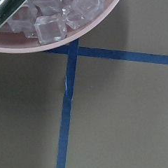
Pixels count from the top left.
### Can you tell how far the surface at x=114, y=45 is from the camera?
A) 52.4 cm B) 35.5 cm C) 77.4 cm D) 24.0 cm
B

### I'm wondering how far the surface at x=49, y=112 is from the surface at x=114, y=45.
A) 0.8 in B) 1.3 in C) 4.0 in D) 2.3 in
C

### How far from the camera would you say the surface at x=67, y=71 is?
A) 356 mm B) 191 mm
A

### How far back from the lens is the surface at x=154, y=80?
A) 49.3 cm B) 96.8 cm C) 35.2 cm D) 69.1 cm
C

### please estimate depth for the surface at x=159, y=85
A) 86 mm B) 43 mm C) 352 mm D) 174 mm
C

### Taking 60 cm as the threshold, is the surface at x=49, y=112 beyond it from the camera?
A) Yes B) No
B

